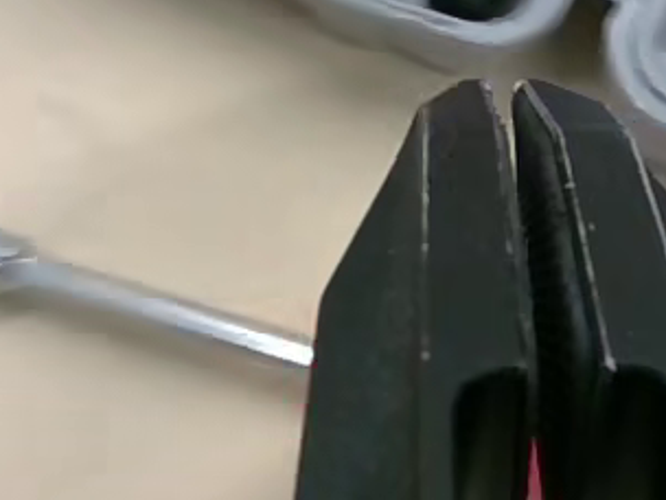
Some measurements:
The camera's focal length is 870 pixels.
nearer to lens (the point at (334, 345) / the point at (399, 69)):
point at (334, 345)
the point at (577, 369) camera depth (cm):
6.0
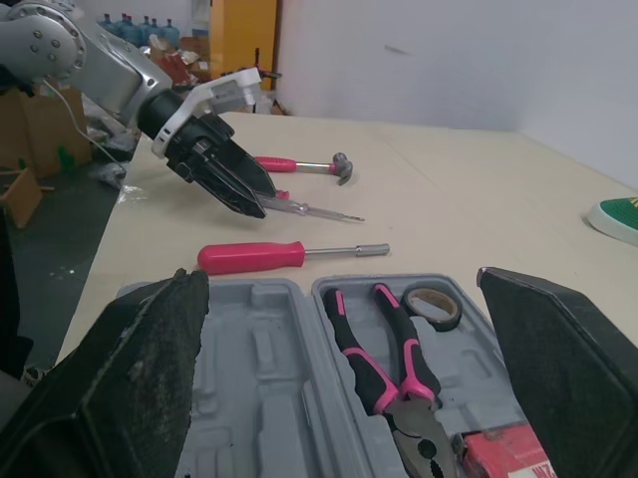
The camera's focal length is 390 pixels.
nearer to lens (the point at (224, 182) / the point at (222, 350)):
point at (222, 350)
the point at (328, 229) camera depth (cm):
38.8
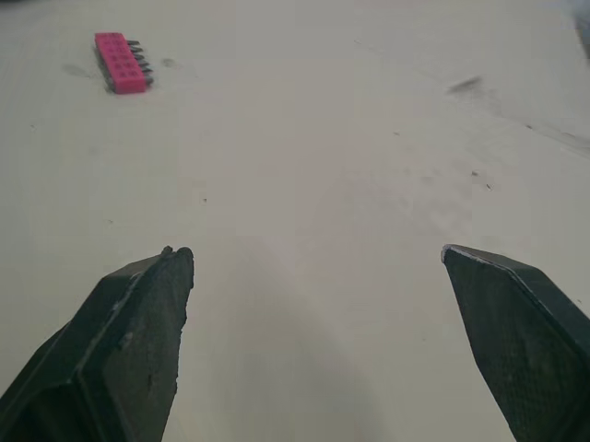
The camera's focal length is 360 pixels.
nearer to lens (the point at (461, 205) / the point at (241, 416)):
point at (241, 416)
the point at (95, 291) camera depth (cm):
6.7
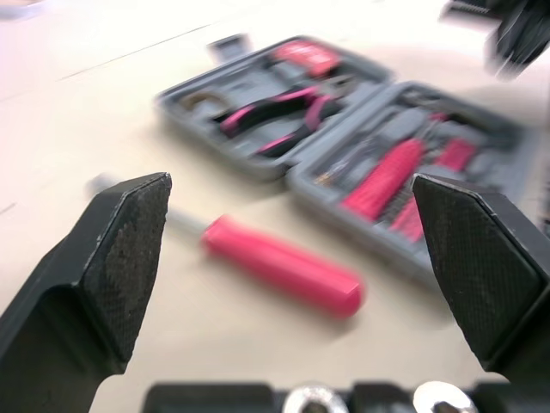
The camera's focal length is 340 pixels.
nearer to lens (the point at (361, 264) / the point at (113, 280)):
point at (113, 280)
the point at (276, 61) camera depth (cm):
33.7
